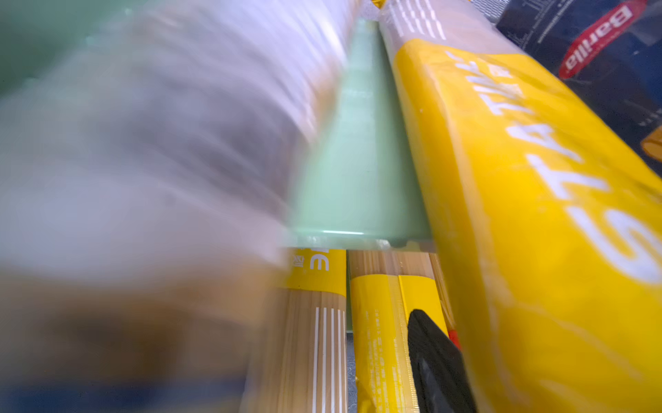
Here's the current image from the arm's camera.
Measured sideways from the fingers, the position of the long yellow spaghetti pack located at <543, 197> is fifty-three millimetres to the right.
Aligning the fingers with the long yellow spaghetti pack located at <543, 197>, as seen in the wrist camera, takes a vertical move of sixty-two millimetres up.
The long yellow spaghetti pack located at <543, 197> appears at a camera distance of fifty-eight millimetres.
